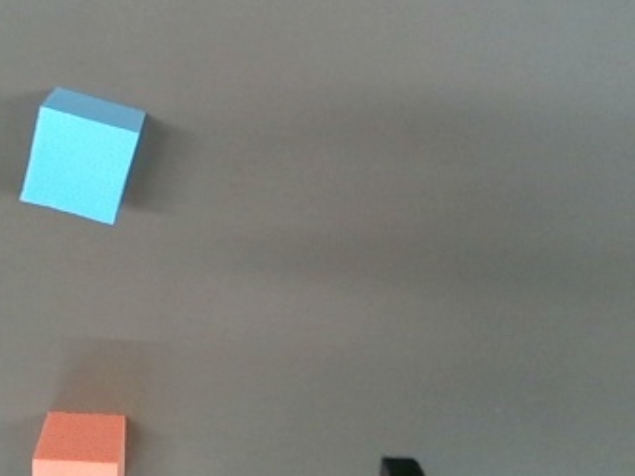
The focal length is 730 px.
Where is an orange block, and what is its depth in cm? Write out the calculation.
Position in the image: (78, 463)
Edge pixels: (32, 471), (123, 475)
Span in the image = sqrt((123 - 32)^2 + (475 - 471)^2) = 91 px
Actual span ≈ 6.3 cm
Depth = focal length * actual span / span in the image = 730 * 6.3 / 91 = 50.5 cm
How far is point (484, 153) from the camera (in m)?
0.504
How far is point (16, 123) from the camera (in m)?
0.486
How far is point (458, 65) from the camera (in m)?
0.483
